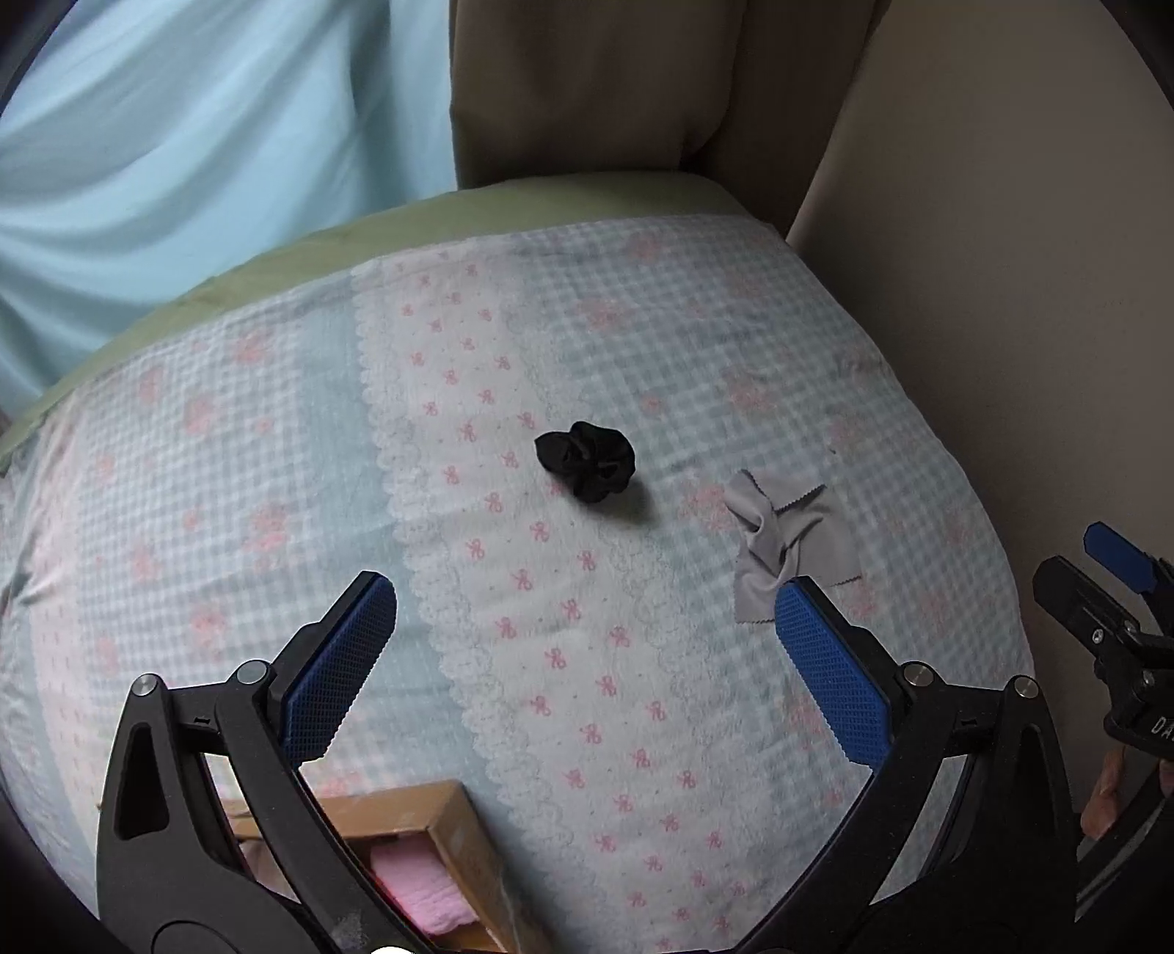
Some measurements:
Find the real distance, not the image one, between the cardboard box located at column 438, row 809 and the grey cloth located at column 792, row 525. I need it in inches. ~12.8 inches.
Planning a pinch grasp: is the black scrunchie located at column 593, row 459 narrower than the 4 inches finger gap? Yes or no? Yes.
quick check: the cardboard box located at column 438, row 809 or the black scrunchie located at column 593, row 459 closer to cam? The cardboard box.
